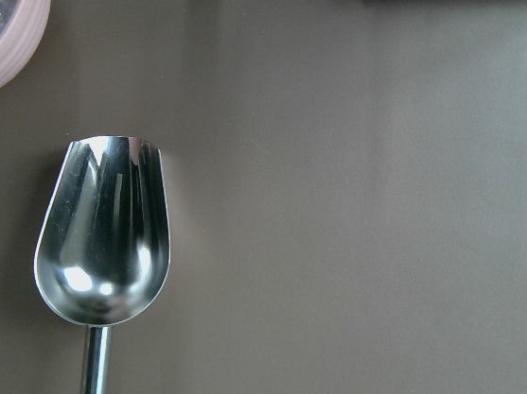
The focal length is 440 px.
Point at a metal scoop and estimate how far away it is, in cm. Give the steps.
Location: (105, 237)
Edges: (33, 273), (146, 308)
Size in pixels = √((146 - 33)² + (308 - 273)²) = 118 px
True size ≈ 8.6 cm
Distance from the camera = focal length × true size / size in pixels = 440 × 8.6 / 118 = 32.1 cm
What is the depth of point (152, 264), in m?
0.336
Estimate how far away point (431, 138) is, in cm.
35.9
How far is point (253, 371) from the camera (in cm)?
36.1
